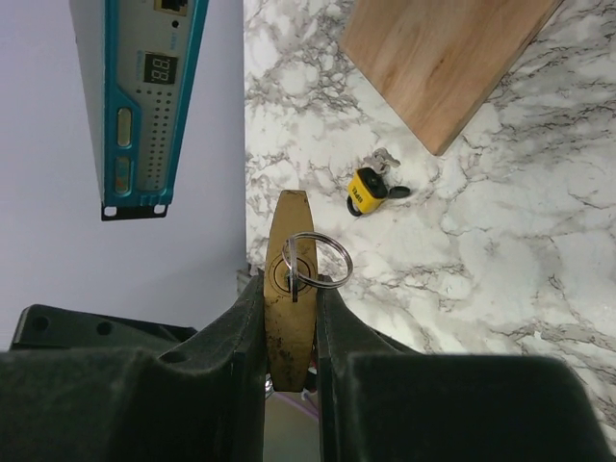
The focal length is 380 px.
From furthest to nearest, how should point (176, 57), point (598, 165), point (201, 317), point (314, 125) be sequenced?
1. point (201, 317)
2. point (314, 125)
3. point (598, 165)
4. point (176, 57)

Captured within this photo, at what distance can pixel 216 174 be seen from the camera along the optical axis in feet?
2.70

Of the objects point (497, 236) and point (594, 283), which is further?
point (497, 236)

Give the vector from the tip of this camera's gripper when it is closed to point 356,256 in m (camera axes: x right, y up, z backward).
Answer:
(0.070, -0.013, -0.376)

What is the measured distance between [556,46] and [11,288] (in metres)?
0.84

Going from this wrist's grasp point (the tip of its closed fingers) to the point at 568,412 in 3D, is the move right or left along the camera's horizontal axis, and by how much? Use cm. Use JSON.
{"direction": "right", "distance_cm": 2.7}

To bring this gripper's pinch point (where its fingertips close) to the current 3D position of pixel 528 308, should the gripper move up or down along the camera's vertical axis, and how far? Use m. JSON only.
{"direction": "down", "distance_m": 0.047}

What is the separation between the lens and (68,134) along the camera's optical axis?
0.67m

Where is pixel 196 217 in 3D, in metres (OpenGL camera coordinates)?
(-0.245, 0.035, -0.814)

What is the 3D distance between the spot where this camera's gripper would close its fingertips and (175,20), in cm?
13.0

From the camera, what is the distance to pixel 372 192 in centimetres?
45.0

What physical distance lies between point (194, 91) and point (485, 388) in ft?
2.77

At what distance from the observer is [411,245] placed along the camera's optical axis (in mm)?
440

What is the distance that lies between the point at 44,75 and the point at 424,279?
0.70m

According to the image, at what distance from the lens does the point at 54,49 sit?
639mm

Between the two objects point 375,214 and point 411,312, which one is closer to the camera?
point 411,312

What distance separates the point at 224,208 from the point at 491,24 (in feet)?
2.10

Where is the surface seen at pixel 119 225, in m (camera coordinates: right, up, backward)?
(-0.373, 0.014, -0.734)

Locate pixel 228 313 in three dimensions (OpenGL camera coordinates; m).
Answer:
(-0.022, -0.022, -0.102)

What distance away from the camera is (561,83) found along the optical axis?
0.29 metres

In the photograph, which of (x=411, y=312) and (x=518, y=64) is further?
(x=411, y=312)

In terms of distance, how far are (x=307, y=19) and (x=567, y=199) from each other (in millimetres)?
455

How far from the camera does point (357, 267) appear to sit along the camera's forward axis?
52.6cm

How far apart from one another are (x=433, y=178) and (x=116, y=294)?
646 mm

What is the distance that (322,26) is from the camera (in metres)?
0.54

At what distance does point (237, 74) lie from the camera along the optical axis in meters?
0.82

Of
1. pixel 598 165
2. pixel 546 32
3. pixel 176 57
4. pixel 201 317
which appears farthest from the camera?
pixel 201 317
